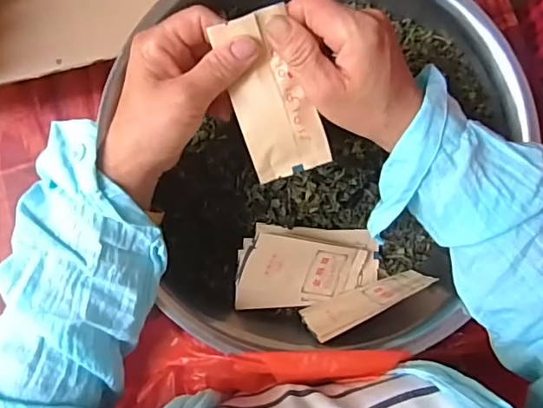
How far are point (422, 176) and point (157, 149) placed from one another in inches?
6.87

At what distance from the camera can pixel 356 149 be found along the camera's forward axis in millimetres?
425

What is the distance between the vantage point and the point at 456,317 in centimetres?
39.0

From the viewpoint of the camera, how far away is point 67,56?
20.04 inches

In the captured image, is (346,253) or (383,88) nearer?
(383,88)

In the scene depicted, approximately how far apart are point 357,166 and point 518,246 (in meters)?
0.140

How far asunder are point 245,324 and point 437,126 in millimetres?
226

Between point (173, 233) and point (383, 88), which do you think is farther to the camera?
point (173, 233)

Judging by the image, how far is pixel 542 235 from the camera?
13.52 inches

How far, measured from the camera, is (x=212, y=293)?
1.456 ft

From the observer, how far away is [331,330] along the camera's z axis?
41.4 centimetres

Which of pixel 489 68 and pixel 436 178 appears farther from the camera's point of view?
pixel 489 68

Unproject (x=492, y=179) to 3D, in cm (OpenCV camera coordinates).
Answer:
(14.5, -1.6, 34.5)

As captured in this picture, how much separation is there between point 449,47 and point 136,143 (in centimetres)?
28.0

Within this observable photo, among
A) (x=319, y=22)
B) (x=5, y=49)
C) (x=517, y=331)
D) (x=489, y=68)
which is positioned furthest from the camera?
(x=5, y=49)

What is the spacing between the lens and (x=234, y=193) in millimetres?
440

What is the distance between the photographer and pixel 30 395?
33.9cm

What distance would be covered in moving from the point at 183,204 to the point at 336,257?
13.8cm

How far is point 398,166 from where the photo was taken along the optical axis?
1.162ft

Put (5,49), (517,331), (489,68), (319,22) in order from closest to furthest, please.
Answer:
(319,22), (517,331), (489,68), (5,49)

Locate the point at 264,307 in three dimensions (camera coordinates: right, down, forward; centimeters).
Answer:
(-0.6, 8.8, 44.5)

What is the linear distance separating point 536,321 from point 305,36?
0.240m

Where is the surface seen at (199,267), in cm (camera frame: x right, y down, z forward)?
(-6.0, 5.3, 43.9)
